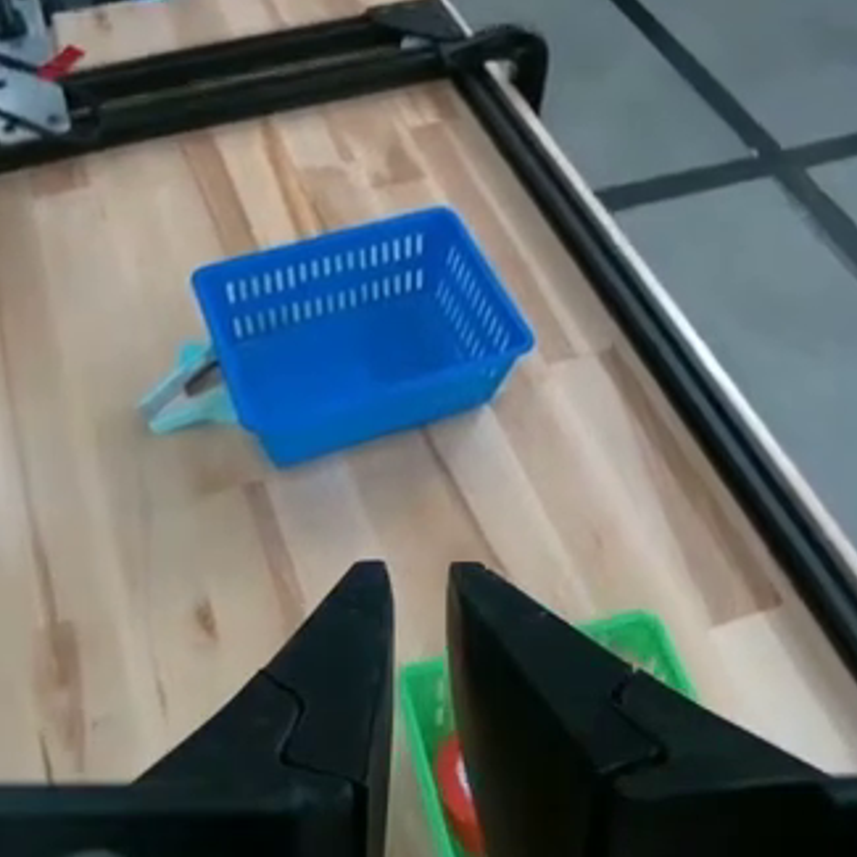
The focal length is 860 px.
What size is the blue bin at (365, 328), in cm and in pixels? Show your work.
Real size ≈ 15.6 cm
Opposite edges: (220, 374), (502, 287)
Apparent size = √((502 − 220)² + (374 − 287)²) = 295 px
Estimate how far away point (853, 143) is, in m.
2.031
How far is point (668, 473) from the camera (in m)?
0.462
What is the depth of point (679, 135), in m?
2.036
